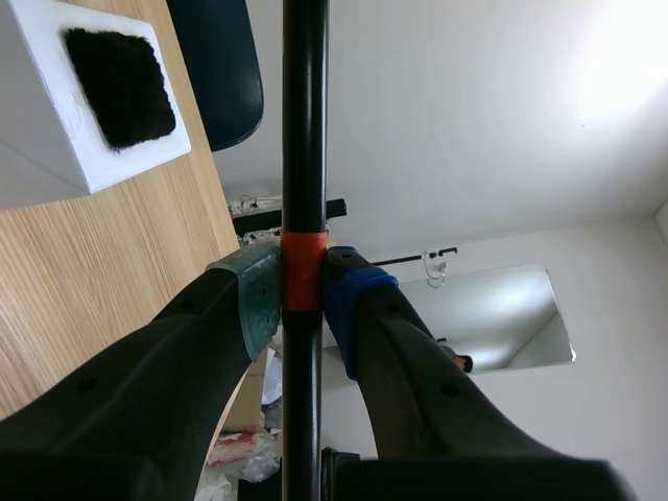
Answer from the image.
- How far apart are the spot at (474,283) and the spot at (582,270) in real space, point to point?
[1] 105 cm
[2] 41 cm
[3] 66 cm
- 3
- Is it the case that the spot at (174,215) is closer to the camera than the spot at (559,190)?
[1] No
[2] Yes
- 2
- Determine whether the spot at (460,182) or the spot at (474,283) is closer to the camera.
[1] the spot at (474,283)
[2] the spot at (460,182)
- 2
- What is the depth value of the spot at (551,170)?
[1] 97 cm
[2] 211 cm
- 2
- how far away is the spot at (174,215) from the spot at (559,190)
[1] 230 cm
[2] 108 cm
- 1
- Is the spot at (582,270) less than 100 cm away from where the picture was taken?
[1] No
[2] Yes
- 1
